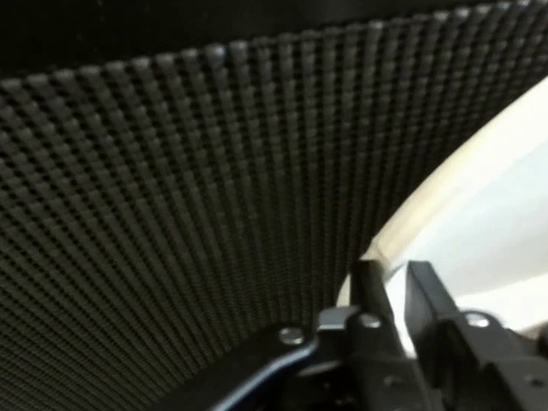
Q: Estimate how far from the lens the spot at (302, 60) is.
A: 13.2 centimeters
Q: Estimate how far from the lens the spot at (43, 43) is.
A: 11.3 centimeters
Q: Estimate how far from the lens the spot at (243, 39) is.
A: 12.3 centimeters
